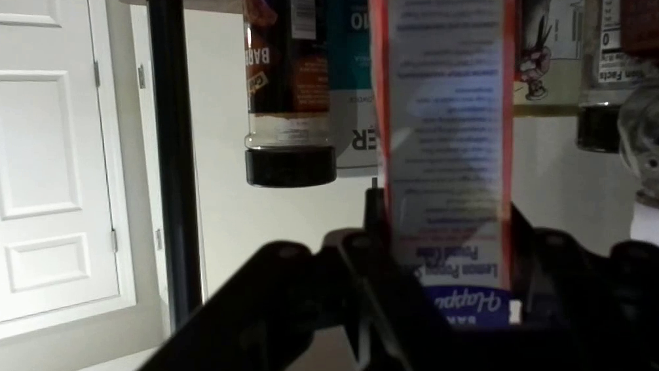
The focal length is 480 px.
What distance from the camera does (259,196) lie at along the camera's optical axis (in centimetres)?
131.7

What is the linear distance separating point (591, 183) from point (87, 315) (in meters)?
2.297

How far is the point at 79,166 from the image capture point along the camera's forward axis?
215.1 cm

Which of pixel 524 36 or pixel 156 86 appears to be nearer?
pixel 524 36

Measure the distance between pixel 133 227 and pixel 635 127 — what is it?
2376 mm

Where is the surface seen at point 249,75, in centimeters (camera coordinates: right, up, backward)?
(-4.6, 6.4, -27.9)

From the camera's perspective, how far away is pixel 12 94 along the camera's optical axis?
6.521 ft

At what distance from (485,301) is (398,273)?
0.050 m

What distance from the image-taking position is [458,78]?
131 mm

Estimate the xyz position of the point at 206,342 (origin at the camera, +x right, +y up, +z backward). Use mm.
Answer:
(-23, -29, -91)

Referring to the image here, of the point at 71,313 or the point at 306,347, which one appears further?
the point at 71,313

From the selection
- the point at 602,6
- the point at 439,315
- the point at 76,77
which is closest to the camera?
the point at 439,315

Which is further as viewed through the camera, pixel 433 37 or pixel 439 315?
pixel 433 37

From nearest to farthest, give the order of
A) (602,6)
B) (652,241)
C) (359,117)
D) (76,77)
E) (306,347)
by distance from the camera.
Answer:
(306,347) → (652,241) → (602,6) → (359,117) → (76,77)

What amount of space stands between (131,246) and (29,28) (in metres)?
1.011

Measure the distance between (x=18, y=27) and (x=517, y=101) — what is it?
222.2 cm

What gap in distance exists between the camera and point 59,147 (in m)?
2.100

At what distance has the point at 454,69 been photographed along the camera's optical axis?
131mm

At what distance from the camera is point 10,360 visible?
6.872 feet

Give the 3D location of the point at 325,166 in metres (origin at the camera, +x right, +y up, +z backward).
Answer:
(-0.002, 0.011, -0.282)

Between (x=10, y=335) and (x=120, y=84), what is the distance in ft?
3.788

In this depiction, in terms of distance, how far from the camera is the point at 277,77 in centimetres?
27.0

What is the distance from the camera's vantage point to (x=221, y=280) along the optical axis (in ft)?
5.323
